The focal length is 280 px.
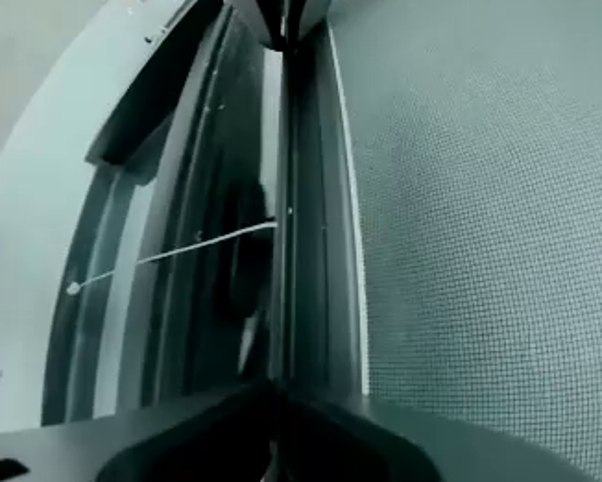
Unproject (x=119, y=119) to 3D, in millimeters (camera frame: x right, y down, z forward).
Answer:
(-443, -306, 575)

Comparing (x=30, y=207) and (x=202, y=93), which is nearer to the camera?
(x=202, y=93)

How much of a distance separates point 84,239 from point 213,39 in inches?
25.93

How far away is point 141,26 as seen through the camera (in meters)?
0.912

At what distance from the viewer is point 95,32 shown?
766 mm

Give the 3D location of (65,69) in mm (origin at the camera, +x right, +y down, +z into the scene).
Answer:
(-793, -601, 678)

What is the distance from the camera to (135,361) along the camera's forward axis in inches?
7.13

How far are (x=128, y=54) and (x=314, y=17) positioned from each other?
1144 millimetres

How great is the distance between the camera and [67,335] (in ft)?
1.862

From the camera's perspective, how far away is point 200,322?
181mm

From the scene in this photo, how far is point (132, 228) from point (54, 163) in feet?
1.057

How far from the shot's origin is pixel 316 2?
0.498 ft

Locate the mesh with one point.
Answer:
(565,194)

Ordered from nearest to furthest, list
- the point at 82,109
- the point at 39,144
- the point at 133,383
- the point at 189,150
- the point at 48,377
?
the point at 133,383
the point at 189,150
the point at 48,377
the point at 39,144
the point at 82,109

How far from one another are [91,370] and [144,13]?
4.604 ft

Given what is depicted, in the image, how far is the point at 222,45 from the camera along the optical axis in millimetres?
290

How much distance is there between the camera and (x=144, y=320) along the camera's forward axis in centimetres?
18.7

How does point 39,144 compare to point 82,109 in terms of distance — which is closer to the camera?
point 39,144
